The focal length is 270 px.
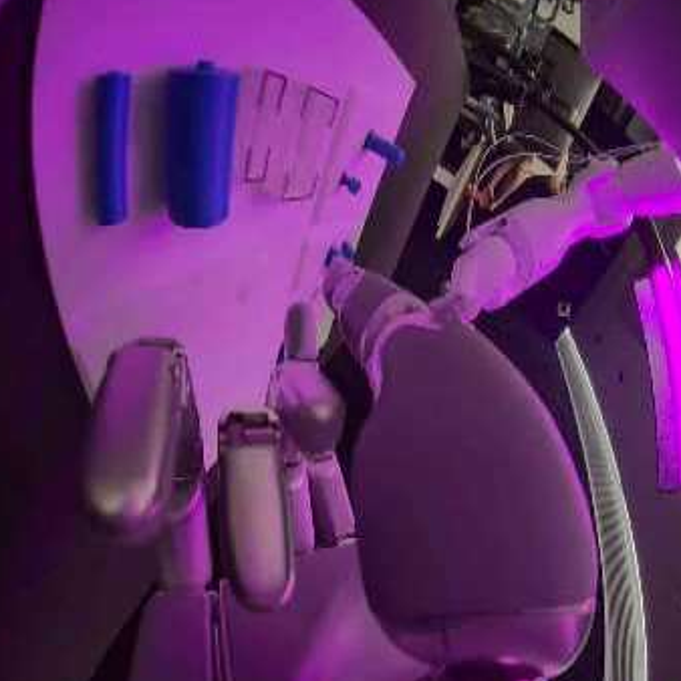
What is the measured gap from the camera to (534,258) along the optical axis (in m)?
0.37

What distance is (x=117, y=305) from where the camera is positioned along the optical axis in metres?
0.12

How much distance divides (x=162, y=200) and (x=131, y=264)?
0.03 meters

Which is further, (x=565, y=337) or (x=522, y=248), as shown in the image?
(x=565, y=337)

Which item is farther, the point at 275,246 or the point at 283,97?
the point at 275,246

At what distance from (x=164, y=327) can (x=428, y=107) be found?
18.31 inches

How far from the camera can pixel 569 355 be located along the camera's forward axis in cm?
211.2

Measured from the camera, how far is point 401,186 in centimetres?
49.3

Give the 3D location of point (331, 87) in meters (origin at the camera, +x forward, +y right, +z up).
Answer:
(0.188, -0.010, 0.166)

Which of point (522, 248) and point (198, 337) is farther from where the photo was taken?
point (522, 248)

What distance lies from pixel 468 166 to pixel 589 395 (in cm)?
184.4

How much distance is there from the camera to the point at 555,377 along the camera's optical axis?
198.7cm

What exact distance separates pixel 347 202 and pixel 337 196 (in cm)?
3.5

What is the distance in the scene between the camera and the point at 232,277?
203mm

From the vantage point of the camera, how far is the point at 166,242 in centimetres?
13.7

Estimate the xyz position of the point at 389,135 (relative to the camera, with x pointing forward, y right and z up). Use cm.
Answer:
(32.2, 6.2, 21.9)

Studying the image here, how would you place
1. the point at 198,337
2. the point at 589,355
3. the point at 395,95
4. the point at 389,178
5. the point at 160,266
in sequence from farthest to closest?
the point at 589,355
the point at 389,178
the point at 395,95
the point at 198,337
the point at 160,266

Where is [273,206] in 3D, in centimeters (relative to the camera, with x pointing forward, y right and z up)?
(20.8, -5.5, 8.8)

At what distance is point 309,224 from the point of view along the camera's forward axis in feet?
0.88

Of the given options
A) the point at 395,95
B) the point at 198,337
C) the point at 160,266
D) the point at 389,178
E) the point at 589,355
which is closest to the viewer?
the point at 160,266

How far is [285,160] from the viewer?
17.2 centimetres

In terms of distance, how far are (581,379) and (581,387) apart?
7.2 cm

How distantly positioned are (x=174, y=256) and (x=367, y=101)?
0.22 meters
